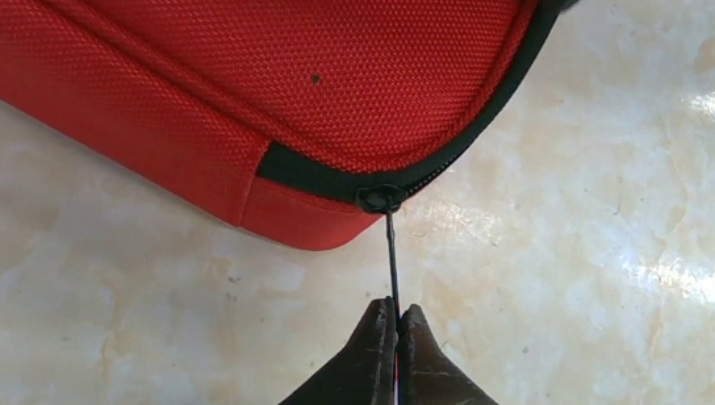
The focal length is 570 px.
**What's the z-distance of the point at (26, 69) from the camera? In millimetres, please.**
The depth is 157 mm.

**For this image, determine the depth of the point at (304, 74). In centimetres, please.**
It's about 14.8 cm away.

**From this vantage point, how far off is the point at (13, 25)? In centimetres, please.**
Estimated at 14.4 cm.

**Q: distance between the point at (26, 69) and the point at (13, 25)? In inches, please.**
0.6 in or so.

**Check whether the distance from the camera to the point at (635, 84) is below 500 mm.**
yes

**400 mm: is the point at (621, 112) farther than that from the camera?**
no

